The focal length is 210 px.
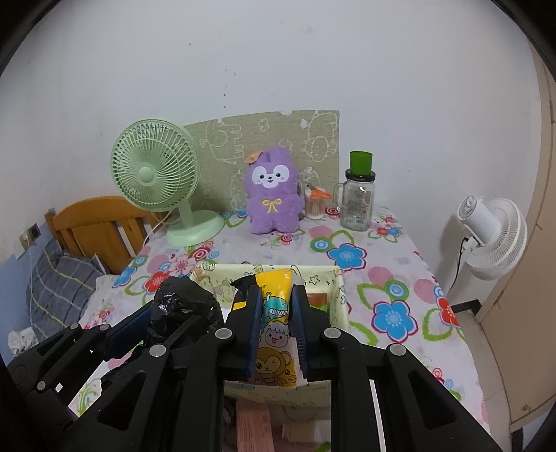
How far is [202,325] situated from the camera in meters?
0.115

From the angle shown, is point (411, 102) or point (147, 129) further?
point (411, 102)

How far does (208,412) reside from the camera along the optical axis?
0.042 meters

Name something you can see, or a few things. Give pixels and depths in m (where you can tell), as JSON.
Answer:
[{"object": "white fan", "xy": [493, 236]}, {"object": "roll", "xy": [184, 306], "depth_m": 0.115}, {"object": "yellow cartoon-print snack packet", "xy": [276, 334], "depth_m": 0.104}]

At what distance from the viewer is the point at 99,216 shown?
2.168 feet

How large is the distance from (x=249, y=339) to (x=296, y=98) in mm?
562

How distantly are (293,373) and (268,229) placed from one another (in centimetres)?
43.0

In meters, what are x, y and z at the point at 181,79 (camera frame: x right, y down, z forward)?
(-0.265, -0.445, 0.434)

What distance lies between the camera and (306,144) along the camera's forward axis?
534 mm

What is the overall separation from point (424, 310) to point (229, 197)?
58.4 cm

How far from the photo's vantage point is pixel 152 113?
486 mm

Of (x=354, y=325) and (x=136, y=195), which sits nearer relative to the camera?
(x=354, y=325)

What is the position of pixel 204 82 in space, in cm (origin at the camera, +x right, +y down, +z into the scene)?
(-19.4, -42.1, 44.5)

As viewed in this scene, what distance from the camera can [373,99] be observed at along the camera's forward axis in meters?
0.442

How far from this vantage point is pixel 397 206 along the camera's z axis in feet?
1.979

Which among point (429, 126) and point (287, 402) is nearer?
point (287, 402)

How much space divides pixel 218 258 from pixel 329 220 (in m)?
0.297

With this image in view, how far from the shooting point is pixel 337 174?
1.877ft
